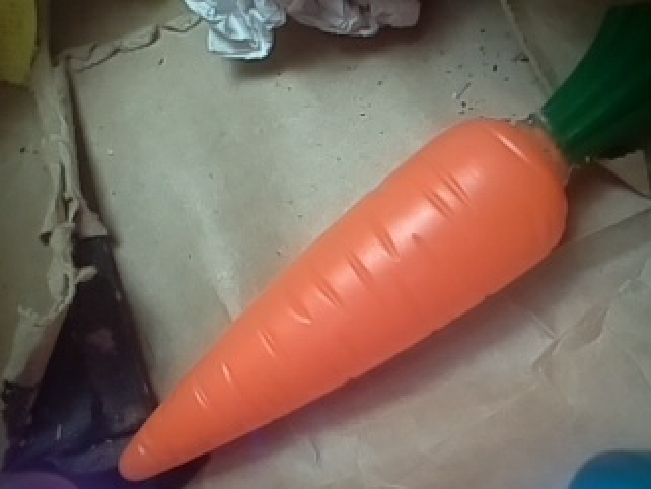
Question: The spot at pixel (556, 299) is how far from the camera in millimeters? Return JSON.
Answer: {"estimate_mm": 106}

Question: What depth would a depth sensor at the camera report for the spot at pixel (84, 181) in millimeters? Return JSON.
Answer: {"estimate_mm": 115}

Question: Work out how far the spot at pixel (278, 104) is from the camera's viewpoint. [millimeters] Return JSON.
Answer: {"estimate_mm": 115}

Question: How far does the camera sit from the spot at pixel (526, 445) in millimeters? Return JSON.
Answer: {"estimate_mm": 102}

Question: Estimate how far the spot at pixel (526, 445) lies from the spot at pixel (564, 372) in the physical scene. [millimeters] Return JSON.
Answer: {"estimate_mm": 13}

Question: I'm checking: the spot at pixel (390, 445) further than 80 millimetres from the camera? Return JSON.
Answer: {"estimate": true}

